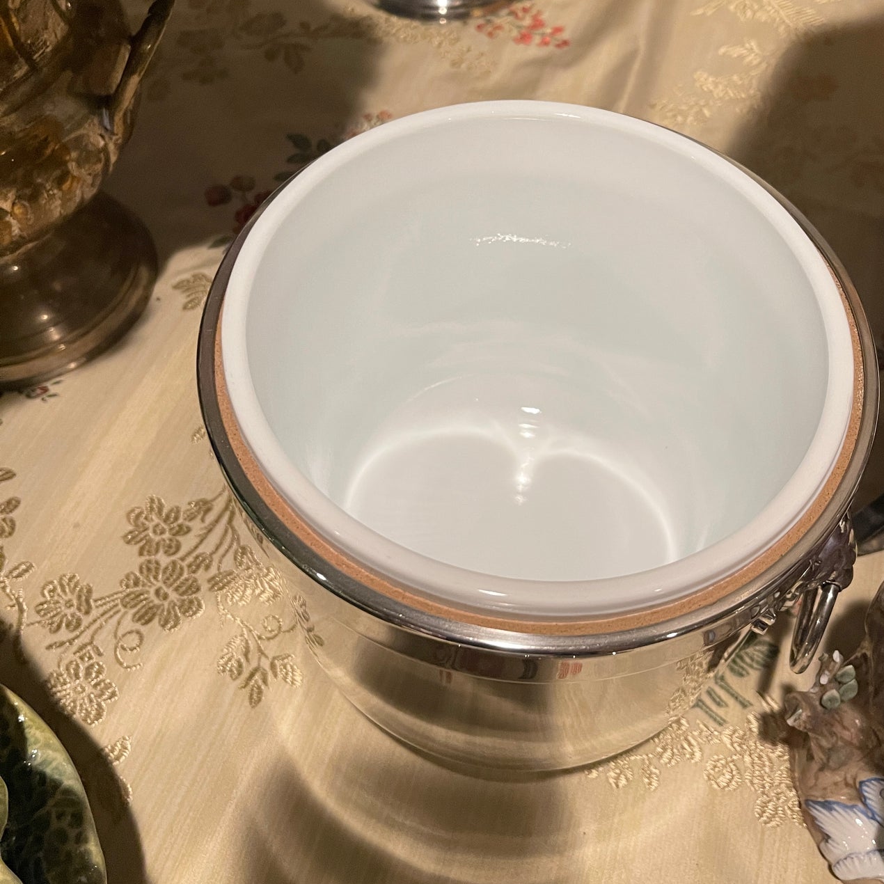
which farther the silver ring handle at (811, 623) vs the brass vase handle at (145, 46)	The brass vase handle.
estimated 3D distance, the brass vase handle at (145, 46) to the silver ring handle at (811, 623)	235 millimeters.
